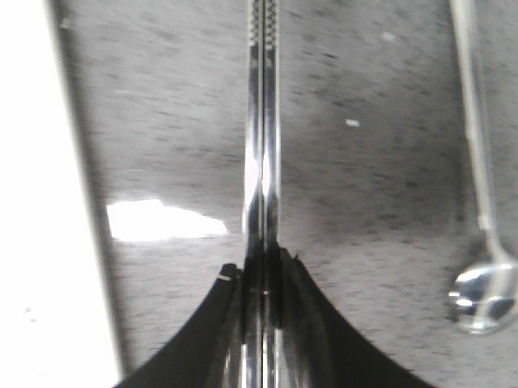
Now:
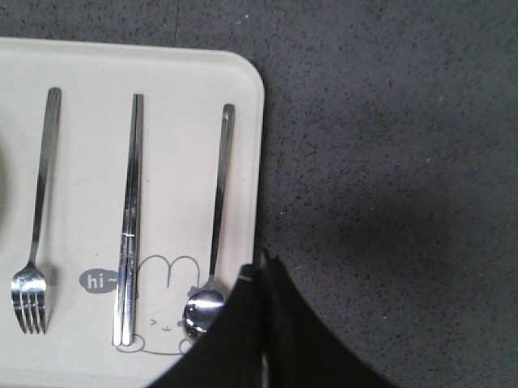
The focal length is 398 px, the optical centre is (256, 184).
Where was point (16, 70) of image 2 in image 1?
out of view
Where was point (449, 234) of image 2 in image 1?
[430, 172]
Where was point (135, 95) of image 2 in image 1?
out of view
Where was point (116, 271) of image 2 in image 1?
out of view
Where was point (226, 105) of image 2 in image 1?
out of view
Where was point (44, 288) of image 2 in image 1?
out of view
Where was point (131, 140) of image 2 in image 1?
out of view
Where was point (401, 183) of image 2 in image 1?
[343, 90]
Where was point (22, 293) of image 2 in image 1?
out of view
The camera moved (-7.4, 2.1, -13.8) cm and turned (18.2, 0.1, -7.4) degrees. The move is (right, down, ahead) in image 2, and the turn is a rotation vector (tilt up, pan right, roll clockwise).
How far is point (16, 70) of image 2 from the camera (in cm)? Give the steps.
Match in image 1: out of view, so can't triangulate
Estimated depth: about 32.1 cm
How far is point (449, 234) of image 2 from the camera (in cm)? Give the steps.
Match in image 1: (430, 172)
Lens distortion: small
Corrected for the turn = (430, 172) rotated by (-18.2, -0.1, 7.4) degrees = (430, 326)
Parallax in y = 326 - 234 = 92 px
Pixels from centre = 326 - 184 = 142 px
Depth = (focal length * move down - pixels from centre * move ahead) / parallax = (398 * 2.1 - 142 * (-13.8)) / 92 = (835.8 - (-1959.6)) / 92 = 2795.4 / 92 = 30.4 cm
